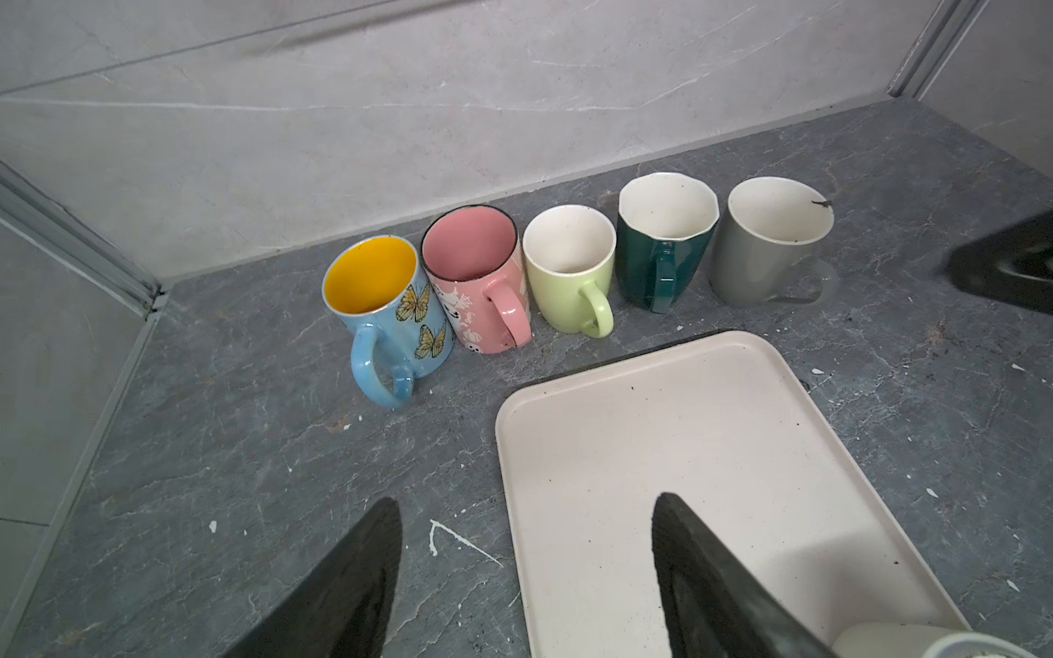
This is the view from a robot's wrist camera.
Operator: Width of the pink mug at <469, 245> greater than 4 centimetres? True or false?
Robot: True.
